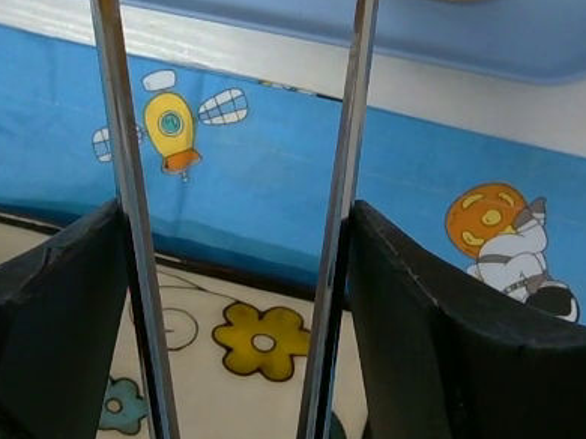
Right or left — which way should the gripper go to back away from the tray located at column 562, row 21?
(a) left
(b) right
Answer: (a) left
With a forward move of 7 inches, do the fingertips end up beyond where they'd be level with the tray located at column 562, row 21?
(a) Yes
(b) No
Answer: (a) Yes
